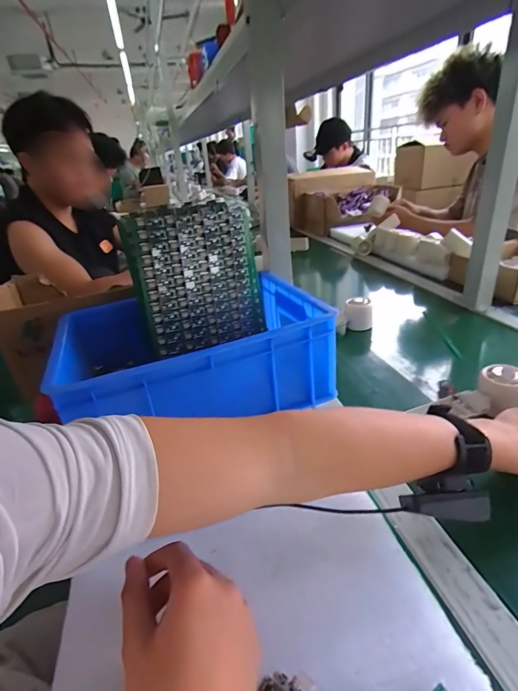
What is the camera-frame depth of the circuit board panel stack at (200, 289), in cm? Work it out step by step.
Opposite edges: (167, 206), (203, 349)
Real size across the view ≈ 21.6 cm
Size in pixels = √((203 - 167)² + (349 - 206)²) = 147 px
Focal length ≈ 380 px
Distance = focal length × real size / size in pixels = 380 × 21.6 / 147 = 55.8 cm
